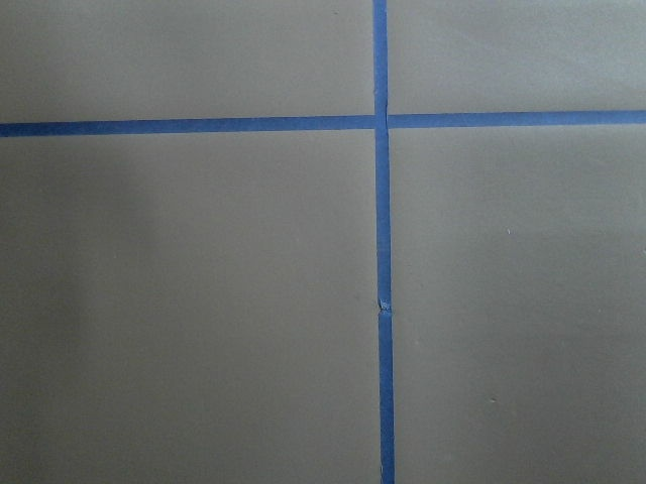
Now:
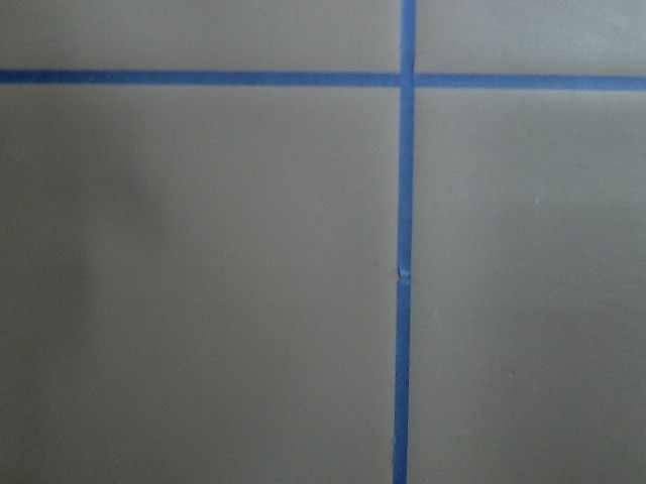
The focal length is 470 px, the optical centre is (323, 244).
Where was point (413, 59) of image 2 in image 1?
[386, 102]
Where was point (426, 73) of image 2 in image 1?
[399, 114]
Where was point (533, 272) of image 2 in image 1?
[509, 300]
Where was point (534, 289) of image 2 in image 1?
[510, 316]
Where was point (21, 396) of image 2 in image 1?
[20, 434]
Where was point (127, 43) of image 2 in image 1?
[116, 95]
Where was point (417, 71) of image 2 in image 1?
[390, 112]
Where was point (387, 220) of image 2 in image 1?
[366, 254]
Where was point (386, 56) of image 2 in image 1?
[360, 100]
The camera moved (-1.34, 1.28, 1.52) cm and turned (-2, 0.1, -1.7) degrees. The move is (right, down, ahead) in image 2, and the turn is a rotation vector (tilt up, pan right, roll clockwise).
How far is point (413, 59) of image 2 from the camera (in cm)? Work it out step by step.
Match in image 1: (386, 102)
Lens distortion: small
Without the rotation = (386, 102) rotated by (2, -0.1, 1.7) degrees = (390, 86)
Shift in y = 86 − 59 = 27 px
Pixels from centre = 86 − 244 = -158 px
Depth = (focal length × move down − pixels from centre × move ahead) ÷ shift = (470 × 1.28 − (-158) × 1.52) ÷ 27 = (601.6 − (-240.16)) ÷ 27 = 841.76 ÷ 27 = 31.2 cm
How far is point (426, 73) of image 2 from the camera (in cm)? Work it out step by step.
Match in image 1: (399, 114)
Lens distortion: small
Without the rotation = (399, 114) rotated by (2, -0.1, 1.7) degrees = (403, 99)
Shift in y = 99 − 73 = 26 px
Pixels from centre = 99 − 244 = -145 px
Depth = (focal length × move down − pixels from centre × move ahead) ÷ shift = (470 × 1.28 − (-145) × 1.52) ÷ 26 = (601.6 − (-220.4)) ÷ 26 = 822 ÷ 26 = 31.6 cm
